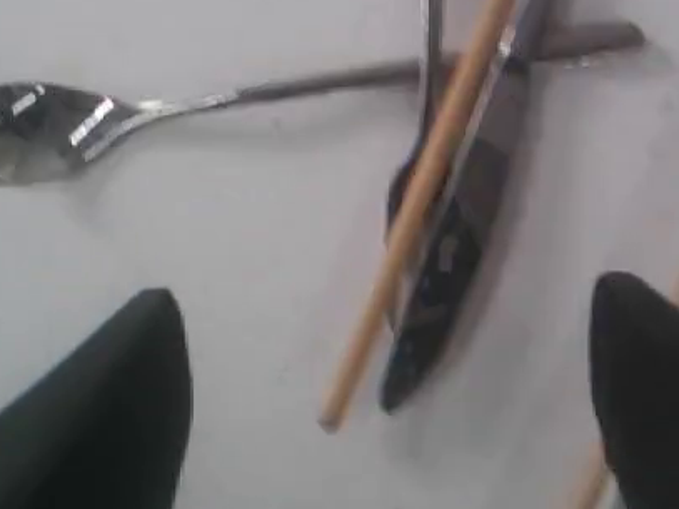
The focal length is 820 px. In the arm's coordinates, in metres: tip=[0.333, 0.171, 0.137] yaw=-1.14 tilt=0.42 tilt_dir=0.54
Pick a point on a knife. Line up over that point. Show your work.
Knife: at (446, 257)
Going straight down, the gripper lands at: (382, 299)
Gap right in the picture ≈ 0.020 m
Gap up in the picture ≈ 0.012 m
Picture right, in the arm's axes = (cos(yaw), sin(yaw)) = (cos(-1.14), sin(-1.14)) = (0.418, -0.909)
Picture up, in the arm's axes = (-sin(yaw), cos(yaw)) = (0.909, 0.418)
Move = gap right * picture right + gap up * picture up = 0.020 * (0.418, -0.909) + 0.012 * (0.909, 0.418) = (0.019, -0.013) m
New position = tip + move = (0.333, 0.171) + (0.019, -0.013) = (0.352, 0.158) m
Length of the move = sqrt(0.019^2 + (-0.013)^2) = 0.023 m
Lined up to begin with (within 0.02 m)? 0.023 >= 0.02, so no
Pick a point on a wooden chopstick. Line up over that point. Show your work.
Wooden chopstick: at (451, 120)
Going straight down, the gripper lands at: (382, 299)
Gap right in the picture ≈ 0.020 m
Gap up in the picture ≈ 0.053 m
Picture right, in the arm's axes = (cos(yaw), sin(yaw)) = (cos(-1.14), sin(-1.14)) = (0.418, -0.909)
Picture up, in the arm's axes = (-sin(yaw), cos(yaw)) = (0.909, 0.418)
Move = gap right * picture right + gap up * picture up = 0.020 * (0.418, -0.909) + 0.053 * (0.909, 0.418) = (0.057, 0.004) m
New position = tip + move = (0.333, 0.171) + (0.057, 0.004) = (0.390, 0.175) m
Length of the move = sqrt(0.057^2 + 0.004^2) = 0.057 m
Lined up to begin with (within 0.02 m)? 0.057 >= 0.02, so no
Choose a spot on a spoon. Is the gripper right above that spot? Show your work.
Spoon: at (34, 127)
Going straight down, the gripper lands at: (382, 299)
Gap right in the picture ≈ -0.111 m
Gap up in the picture ≈ 0.050 m
Picture right, in the arm's axes = (cos(yaw), sin(yaw)) = (cos(-1.14), sin(-1.14)) = (0.418, -0.909)
Picture up, in the arm's axes = (-sin(yaw), cos(yaw)) = (0.909, 0.418)
Move = gap right * picture right + gap up * picture up = -0.111 * (0.418, -0.909) + 0.050 * (0.909, 0.418) = (-0.001, 0.122) m
New position = tip + move = (0.333, 0.171) + (-0.001, 0.122) = (0.332, 0.293) m
Length of the move = sqrt((-0.001)^2 + 0.122^2) = 0.122 m
Lined up (within 0.02 m)? 0.122 >= 0.02, so no
